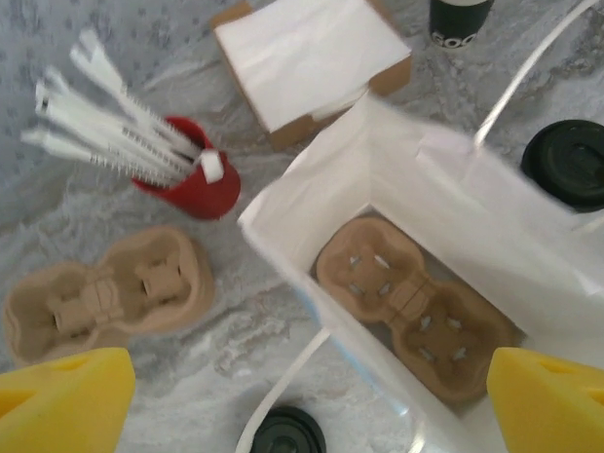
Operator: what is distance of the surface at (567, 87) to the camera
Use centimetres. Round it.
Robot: 47 cm or so.
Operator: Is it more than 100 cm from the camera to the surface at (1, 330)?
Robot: No.
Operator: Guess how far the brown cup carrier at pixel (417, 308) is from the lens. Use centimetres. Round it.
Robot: I'd estimate 40 cm.
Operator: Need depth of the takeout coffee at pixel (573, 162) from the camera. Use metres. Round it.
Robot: 0.33 m, roughly.
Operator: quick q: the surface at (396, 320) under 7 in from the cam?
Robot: No.
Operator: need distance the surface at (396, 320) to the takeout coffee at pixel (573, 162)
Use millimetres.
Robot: Close to 219 mm.
